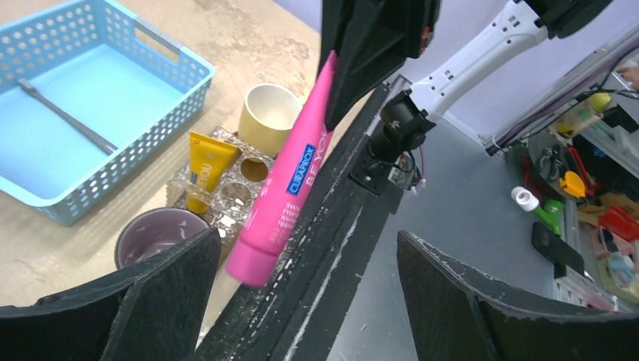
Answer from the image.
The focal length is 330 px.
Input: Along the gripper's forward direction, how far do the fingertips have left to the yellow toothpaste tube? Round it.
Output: 6 inches
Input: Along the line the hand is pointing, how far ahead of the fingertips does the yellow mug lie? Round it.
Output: 13 inches
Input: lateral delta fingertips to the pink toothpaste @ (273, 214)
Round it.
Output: left by 1 inch
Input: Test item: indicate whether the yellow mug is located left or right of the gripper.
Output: left
